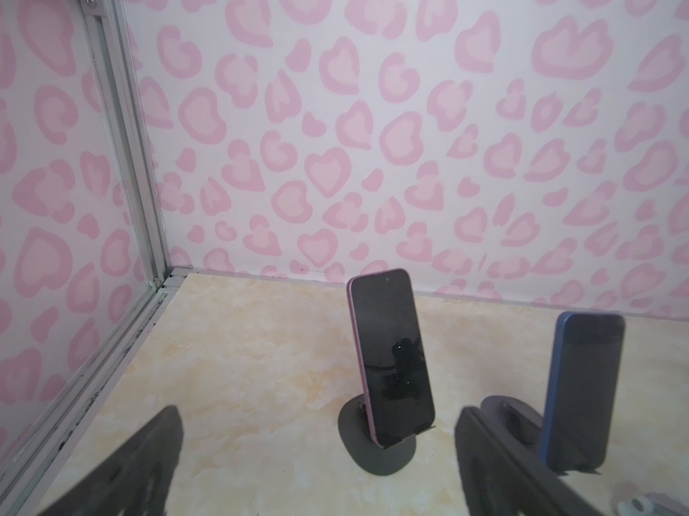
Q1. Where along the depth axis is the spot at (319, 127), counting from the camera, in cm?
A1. 43.1 centimeters.

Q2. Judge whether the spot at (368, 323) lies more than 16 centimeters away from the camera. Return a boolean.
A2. True

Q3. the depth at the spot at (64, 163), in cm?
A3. 31.7 centimeters.

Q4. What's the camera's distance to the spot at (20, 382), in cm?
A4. 28.3 centimeters.

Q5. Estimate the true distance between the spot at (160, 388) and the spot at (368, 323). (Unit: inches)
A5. 10.2 inches.

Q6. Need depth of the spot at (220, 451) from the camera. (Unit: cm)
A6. 28.4 centimeters.

